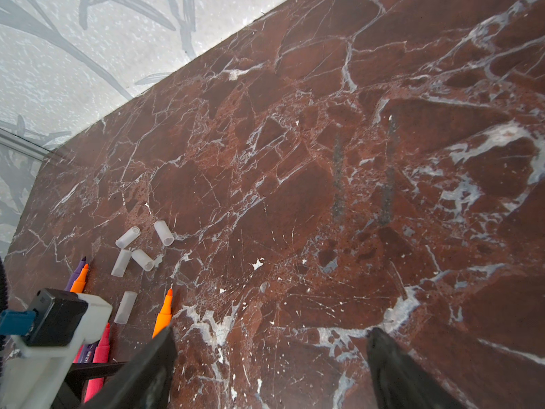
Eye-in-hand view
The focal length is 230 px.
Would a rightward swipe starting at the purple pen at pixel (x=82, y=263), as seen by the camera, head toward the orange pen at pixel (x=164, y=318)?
Yes

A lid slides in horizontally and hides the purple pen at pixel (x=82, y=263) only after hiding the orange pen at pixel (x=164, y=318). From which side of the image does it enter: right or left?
Right

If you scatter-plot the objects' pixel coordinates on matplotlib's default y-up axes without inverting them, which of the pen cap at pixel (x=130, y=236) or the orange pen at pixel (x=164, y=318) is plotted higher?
The orange pen

